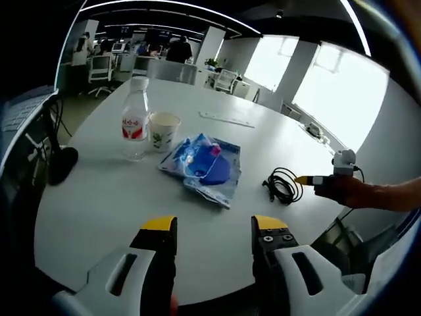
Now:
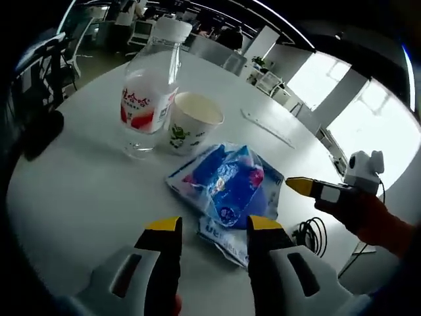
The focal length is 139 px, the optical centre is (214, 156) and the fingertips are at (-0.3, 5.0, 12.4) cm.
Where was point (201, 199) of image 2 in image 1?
[180, 167]
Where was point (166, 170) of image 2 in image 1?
[155, 162]
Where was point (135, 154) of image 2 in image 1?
[134, 158]
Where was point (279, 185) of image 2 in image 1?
[238, 154]
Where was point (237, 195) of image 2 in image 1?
[203, 163]
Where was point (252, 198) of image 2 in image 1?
[215, 162]
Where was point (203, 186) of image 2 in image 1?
[180, 162]
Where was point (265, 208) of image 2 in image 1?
[230, 169]
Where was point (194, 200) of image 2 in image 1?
[177, 171]
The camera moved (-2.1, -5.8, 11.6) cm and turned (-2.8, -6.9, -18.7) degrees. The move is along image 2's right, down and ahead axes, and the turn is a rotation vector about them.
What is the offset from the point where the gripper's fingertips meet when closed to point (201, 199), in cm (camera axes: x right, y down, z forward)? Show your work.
Match in image 1: (180, 167)
Lens distortion: small
Without the rotation = (180, 167) rotated by (2.8, 6.9, 18.7) degrees = (196, 152)
Disparity in y = 152 - 199 = -47 px
Pixels from centre = 152 - 156 = -4 px
Depth = (focal length · move down - pixels from centre · move ahead) / disparity = (139 · (-5.8) - (-4) · 11.6) / (-47) = (-806.2 - (-46.4)) / (-47) = -759.8 / (-47) = 16.2 cm
Right of the camera = (x - centre x) · depth / focal length = (201 - 214) · 16.2 / 139 = -1.5 cm
Down from the camera = (y - centre y) · depth / focal length = (199 - 156) · 16.2 / 139 = 5.0 cm
From the fingertips = (right, down, depth) - fingertips = (-1.5, 5.0, 16.2) - (-0.3, 5.0, 12.4) = (-1.2, 0.0, 3.8) cm
Between the fingers? no
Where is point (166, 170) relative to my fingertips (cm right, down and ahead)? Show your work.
Match in image 1: (155, 162)
Lens distortion: too large to triangulate
Depth ≈ 19.0 cm
Right of the camera ≈ -6.9 cm
Down from the camera ≈ 1.9 cm
From the fingertips = (right, down, depth) - fingertips = (-6.9, 1.9, 19.0) - (-0.3, 5.0, 12.4) = (-6.6, -3.1, 6.6) cm
Between the fingers? no
